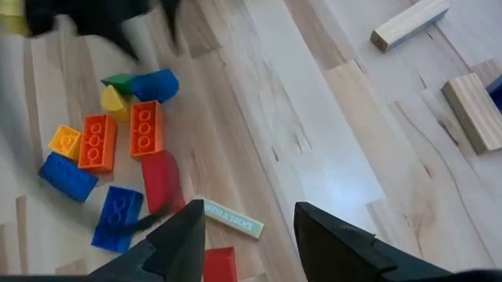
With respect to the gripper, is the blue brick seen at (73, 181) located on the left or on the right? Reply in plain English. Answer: For alignment with the blue brick seen at (73, 181), the direction of travel is left.
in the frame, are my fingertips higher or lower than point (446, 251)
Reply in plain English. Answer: In the frame, the fingertips appear higher than point (446, 251).
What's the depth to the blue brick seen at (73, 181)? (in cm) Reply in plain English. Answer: From the lens, the blue brick seen at (73, 181) is about 33.3 cm away.
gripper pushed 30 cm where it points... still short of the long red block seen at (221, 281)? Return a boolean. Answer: false
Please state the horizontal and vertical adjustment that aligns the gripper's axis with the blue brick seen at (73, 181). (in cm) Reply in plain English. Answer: The alignment correction needed for the blue brick seen at (73, 181) in gripper coordinates is 17.6 cm left and 8.2 cm down.
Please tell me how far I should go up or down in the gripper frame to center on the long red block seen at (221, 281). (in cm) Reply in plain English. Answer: Aligning the fingers with the long red block seen at (221, 281), as seen in the wrist camera, takes a vertical move of 14.5 cm down.
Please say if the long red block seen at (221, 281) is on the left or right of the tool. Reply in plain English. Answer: To line up with the long red block seen at (221, 281), the gripper must shift left.
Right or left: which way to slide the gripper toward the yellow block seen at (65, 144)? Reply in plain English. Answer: The yellow block seen at (65, 144) lies to the gripper's left.
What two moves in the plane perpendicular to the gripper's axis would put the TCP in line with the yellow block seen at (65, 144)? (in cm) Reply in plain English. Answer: In the gripper's frame, pointing the fingers straight at the yellow block seen at (65, 144) calls for a shift of 19.5 cm left and 4.8 cm down.
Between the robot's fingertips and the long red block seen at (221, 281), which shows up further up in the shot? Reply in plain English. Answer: The robot's fingertips are further up in the shot.
